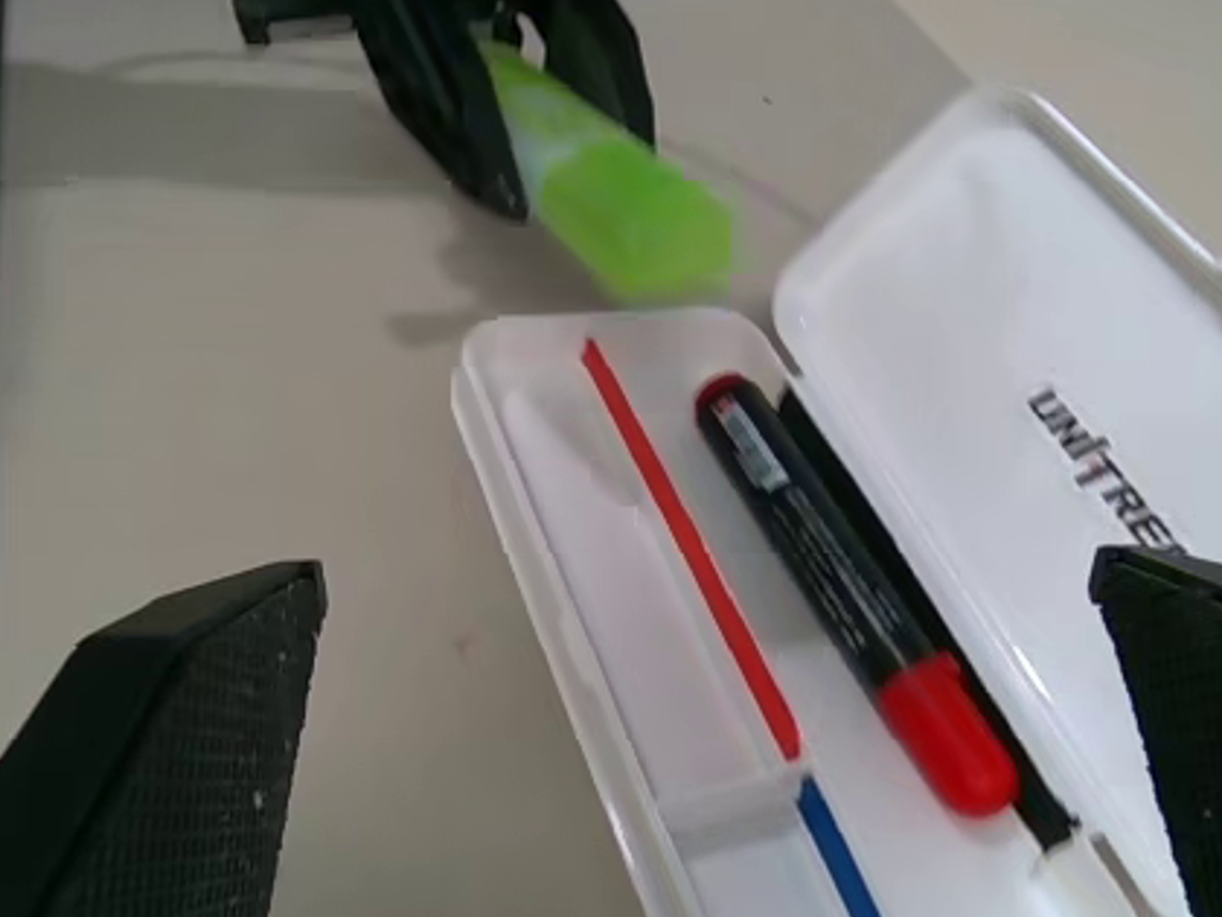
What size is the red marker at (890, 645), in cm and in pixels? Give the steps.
True size ≈ 12.3 cm
Edge pixels: (716, 379), (998, 810)
Apparent size = √((998 − 716)² + (810 − 379)²) = 515 px
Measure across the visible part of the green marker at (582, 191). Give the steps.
True size ≈ 2.7 cm
Edge pixels: (553, 232), (627, 131)
Apparent size = √((627 − 553)² + (232 − 131)²) = 125 px
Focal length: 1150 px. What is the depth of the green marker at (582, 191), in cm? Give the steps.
Depth = focal length × true size ÷ apparent size = 1150 × 2.7 ÷ 125 = 24.8 cm
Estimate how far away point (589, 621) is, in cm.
26.2
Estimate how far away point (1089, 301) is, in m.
0.26
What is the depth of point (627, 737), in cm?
24.4
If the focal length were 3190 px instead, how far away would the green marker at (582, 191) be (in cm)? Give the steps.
Depth = focal length × true size ÷ apparent size = 3190 × 2.7 ÷ 125 = 68.9 cm
